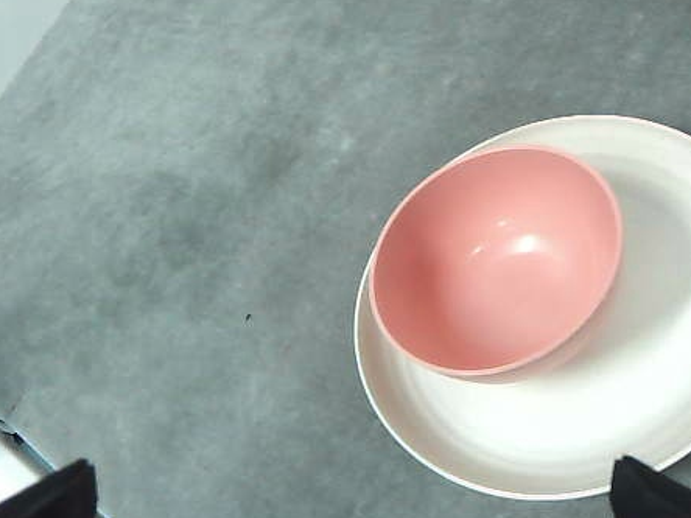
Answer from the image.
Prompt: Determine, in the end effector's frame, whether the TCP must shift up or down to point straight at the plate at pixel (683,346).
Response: down

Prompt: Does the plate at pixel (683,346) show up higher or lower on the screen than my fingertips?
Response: higher

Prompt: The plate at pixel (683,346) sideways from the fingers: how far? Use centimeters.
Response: right: 14.9 cm

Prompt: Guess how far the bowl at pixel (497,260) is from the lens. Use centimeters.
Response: roughly 38.4 cm

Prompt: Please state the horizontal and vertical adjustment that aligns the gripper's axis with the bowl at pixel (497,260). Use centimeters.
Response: right: 7.8 cm, down: 4.0 cm

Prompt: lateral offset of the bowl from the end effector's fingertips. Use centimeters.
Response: right: 7.8 cm

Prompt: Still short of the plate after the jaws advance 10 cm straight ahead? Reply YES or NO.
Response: YES

